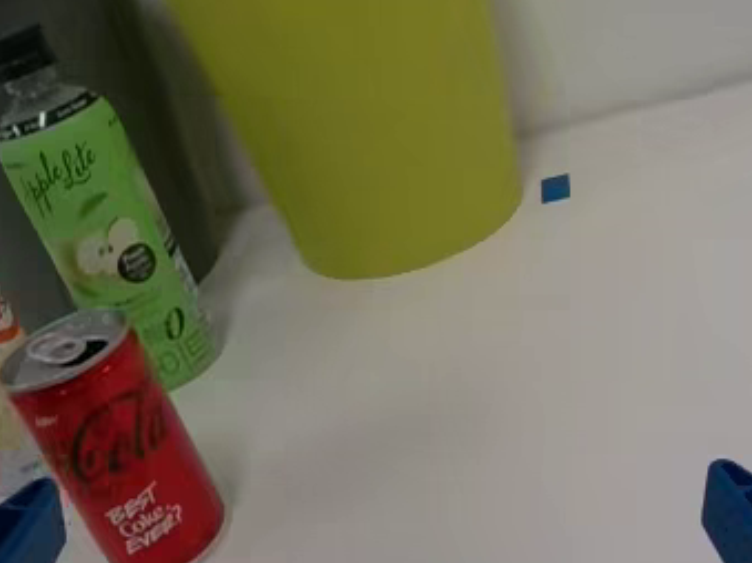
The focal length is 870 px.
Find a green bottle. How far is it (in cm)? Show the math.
Location: (72, 165)
Edges: (8, 38), (181, 383)
Size in pixels = sqrt((181 - 8)^2 + (383 - 38)^2) = 386 px
True size ≈ 20.2 cm
Depth = focal length * true size / size in pixels = 870 * 20.2 / 386 = 45.5 cm
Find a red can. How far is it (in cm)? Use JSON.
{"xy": [89, 397], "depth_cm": 31.3}
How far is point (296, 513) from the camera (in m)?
0.366
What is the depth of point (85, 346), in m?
0.329
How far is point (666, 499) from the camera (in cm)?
31.2
